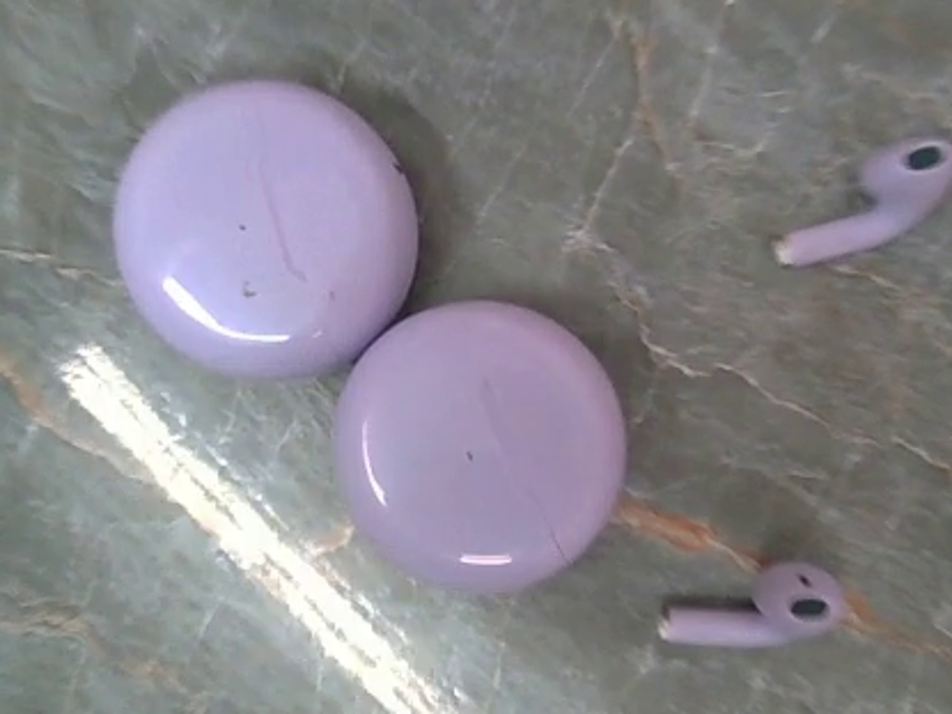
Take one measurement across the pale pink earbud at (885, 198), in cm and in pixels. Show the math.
True size ≈ 2.8 cm
Edge pixels: (814, 262), (949, 141)
Size in pixels = √((949 − 814)² + (262 − 141)²) = 181 px
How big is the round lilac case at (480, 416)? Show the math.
True size ≈ 4.8 cm
Edge pixels: (480, 301), (480, 591)
Size in pixels = 591 − 301 = 290 px
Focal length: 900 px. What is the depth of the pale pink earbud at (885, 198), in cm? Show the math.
Distance = focal length × true size ÷ size in pixels = 900 × 2.8 ÷ 181 = 13.9 cm
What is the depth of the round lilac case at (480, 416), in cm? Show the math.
Distance = focal length × true size ÷ size in pixels = 900 × 4.8 ÷ 290 = 14.9 cm
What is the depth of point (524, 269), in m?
0.161
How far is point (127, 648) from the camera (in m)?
0.169
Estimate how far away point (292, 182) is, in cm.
14.1
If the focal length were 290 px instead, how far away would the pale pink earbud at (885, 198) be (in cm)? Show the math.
Distance = focal length × true size ÷ size in pixels = 290 × 2.8 ÷ 181 = 4.5 cm
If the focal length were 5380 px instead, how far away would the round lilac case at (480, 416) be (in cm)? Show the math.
Distance = focal length × true size ÷ size in pixels = 5380 × 4.8 ÷ 290 = 89.0 cm
